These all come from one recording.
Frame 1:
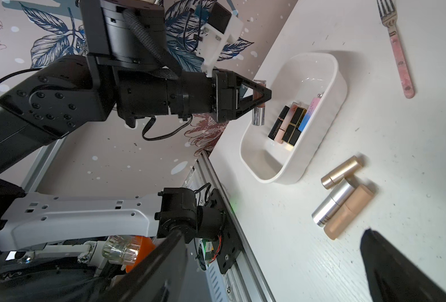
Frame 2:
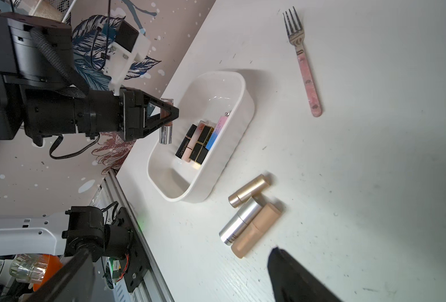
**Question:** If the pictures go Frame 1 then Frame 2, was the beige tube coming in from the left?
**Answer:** No.

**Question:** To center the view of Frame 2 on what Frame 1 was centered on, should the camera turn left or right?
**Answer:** Left.

